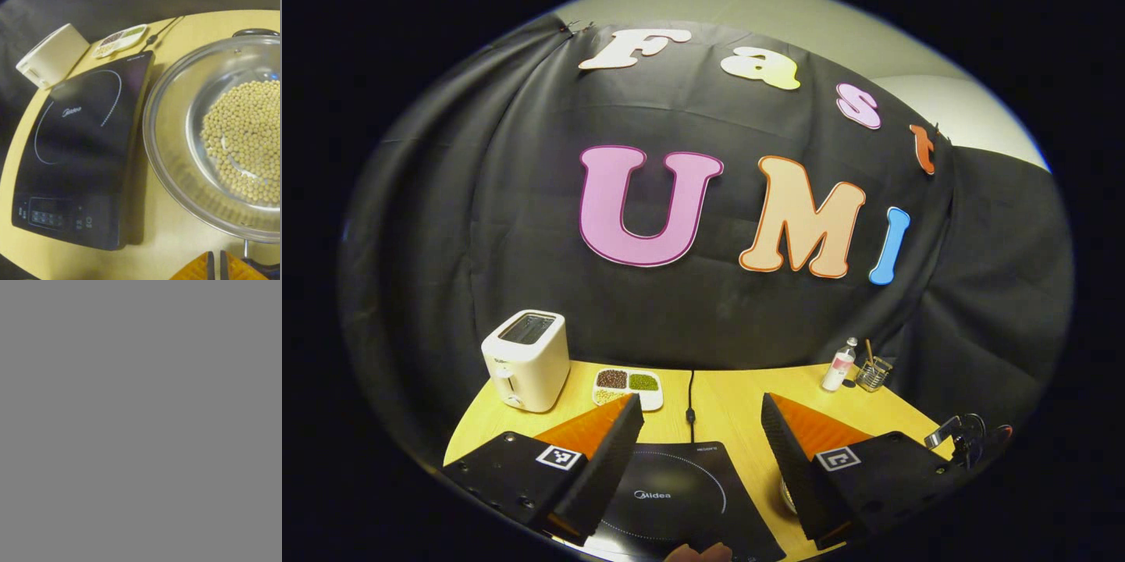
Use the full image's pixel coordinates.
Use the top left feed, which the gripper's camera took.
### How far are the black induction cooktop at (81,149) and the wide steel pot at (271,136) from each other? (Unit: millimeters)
The distance is about 248 mm.

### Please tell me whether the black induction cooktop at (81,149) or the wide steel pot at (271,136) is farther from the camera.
The black induction cooktop is the farther one.

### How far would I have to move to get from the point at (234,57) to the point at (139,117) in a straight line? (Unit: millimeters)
It comes to 164 mm.

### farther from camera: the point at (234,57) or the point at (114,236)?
That's the point at (234,57).

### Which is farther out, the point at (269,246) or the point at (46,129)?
It's the point at (46,129).

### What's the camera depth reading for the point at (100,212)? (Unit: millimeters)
About 212 mm.

